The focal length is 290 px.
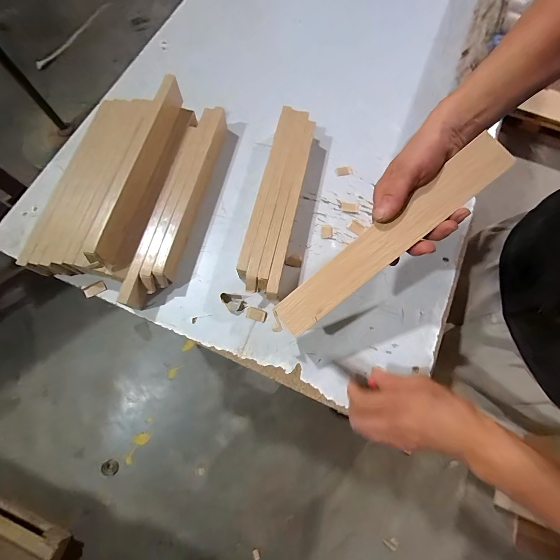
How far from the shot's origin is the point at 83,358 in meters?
1.174

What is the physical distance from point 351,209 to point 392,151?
2.197 feet

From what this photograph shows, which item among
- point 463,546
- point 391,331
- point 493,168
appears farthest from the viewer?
point 463,546

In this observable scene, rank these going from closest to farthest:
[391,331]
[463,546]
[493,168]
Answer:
[493,168] < [391,331] < [463,546]

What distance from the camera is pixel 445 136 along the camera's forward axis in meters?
0.313

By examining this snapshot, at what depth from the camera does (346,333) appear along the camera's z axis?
1.405 ft

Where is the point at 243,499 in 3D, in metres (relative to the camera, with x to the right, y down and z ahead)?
(-0.134, 0.809, 1.073)

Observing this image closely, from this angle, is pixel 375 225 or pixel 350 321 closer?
pixel 375 225

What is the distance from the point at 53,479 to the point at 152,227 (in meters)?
1.202

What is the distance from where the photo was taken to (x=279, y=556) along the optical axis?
1.015 metres

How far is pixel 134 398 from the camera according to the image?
1.199m

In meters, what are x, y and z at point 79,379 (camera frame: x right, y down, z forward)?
(-0.804, 0.400, 1.169)

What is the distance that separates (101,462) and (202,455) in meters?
0.384

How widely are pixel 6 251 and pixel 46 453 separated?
3.363 feet

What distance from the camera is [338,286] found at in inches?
13.28

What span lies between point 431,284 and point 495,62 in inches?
11.00

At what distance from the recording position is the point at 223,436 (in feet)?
3.712

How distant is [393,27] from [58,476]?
184.7 centimetres

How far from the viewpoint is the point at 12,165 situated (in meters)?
1.446

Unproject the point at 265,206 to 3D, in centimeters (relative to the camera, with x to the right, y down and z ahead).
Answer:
(-2.2, -10.8, 43.0)

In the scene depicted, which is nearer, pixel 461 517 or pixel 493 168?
pixel 493 168

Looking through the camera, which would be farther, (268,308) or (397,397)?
(268,308)

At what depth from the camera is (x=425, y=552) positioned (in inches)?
41.02
